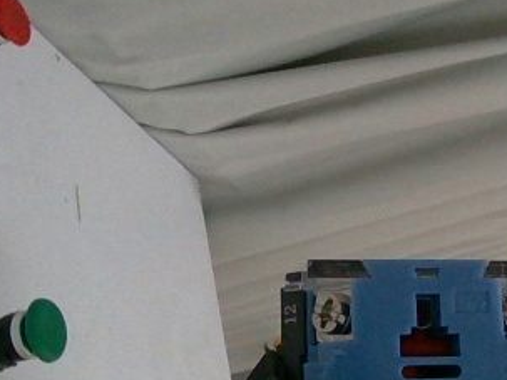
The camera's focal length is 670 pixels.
Prompt: Determine the physical width of the green-capped button seen at [44, 332]. In inches, please. Round it. Answer in a sentence.
Response: From the image, the width of the green-capped button seen at [44, 332] is estimated at 1 inch.

Prompt: what depth is the green-capped button seen at [44, 332] at
In inches, please. Round it. Answer in a sentence.
Response: The green-capped button seen at [44, 332] is at a depth of 15 inches.

